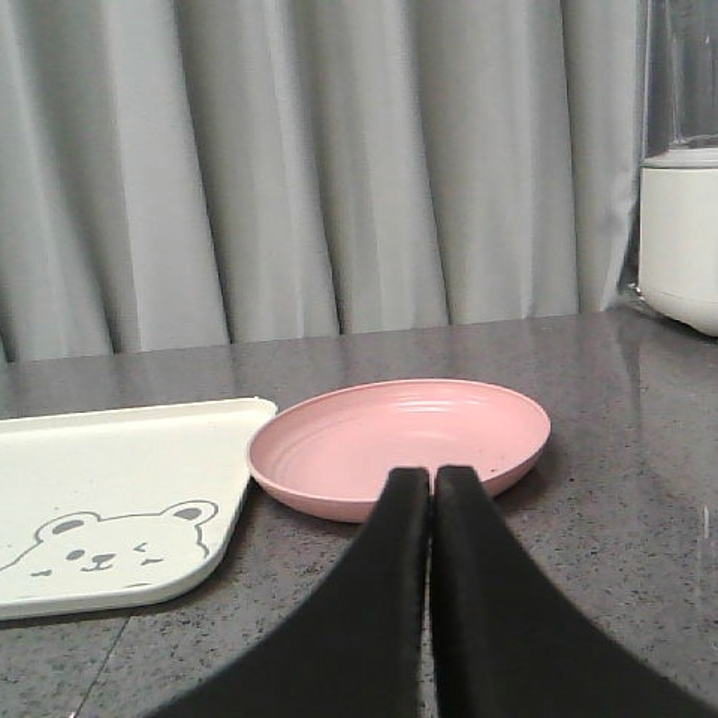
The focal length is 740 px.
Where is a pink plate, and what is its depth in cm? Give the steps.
Position in the image: (322, 456)
Edge pixels: (252, 475), (546, 416)
Size in the image = √((546 − 252)² + (475 − 416)²) = 300 px
Actual size ≈ 19.1 cm
Depth = focal length × actual size / size in the image = 740 × 19.1 / 300 = 47.1 cm
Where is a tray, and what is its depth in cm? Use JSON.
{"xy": [99, 509], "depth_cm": 45.9}
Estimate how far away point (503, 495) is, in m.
0.44
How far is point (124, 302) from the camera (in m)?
0.85
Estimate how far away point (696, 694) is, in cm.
28.3
